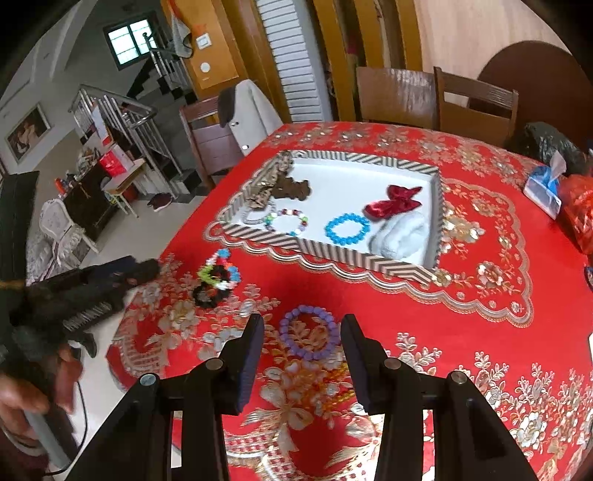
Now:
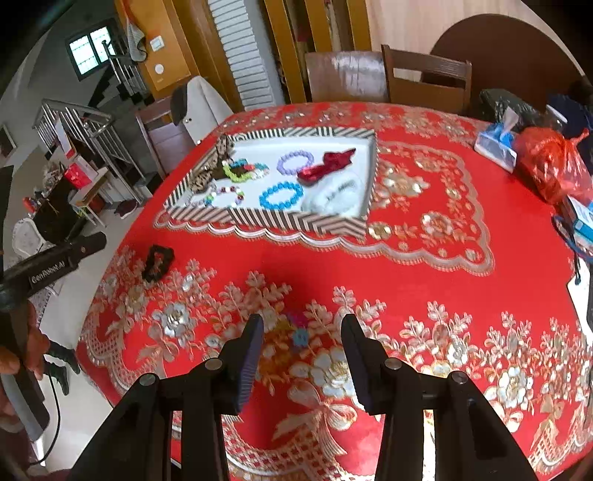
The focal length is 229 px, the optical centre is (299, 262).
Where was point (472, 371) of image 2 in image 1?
[501, 415]
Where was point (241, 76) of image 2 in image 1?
[290, 83]
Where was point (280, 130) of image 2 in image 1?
[343, 154]
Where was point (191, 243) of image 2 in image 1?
[248, 264]
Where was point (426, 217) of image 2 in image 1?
[482, 266]
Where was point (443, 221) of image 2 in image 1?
[495, 272]
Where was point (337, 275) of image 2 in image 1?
[401, 319]
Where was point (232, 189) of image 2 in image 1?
[295, 212]
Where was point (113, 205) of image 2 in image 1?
[146, 196]
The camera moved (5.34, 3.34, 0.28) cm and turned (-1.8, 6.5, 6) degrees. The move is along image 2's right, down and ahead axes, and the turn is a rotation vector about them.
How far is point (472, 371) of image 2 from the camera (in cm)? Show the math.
Match in image 1: (501, 415)
Lens distortion: too large to triangulate
Depth by eye ≈ 16.1 cm
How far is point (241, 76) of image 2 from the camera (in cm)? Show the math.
Match in image 1: (290, 83)
Lens distortion: too large to triangulate
Depth by eye ≈ 85.6 cm
